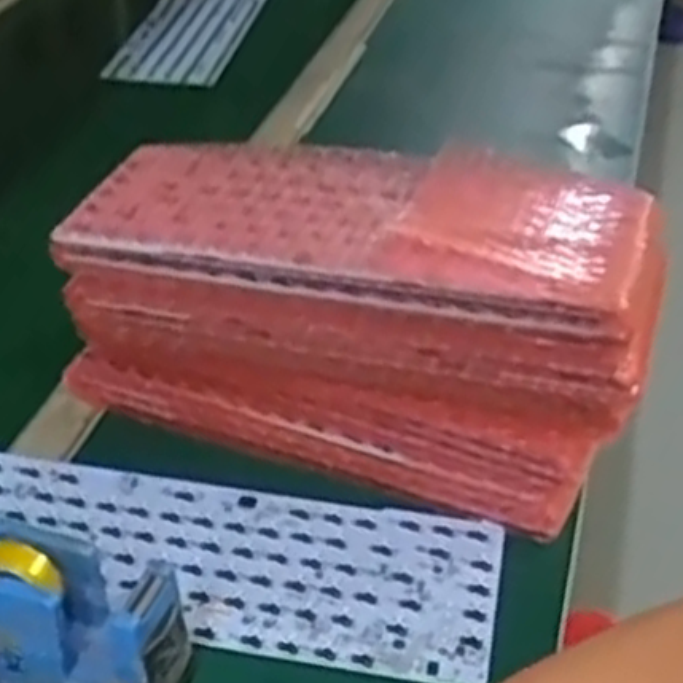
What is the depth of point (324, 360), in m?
0.635
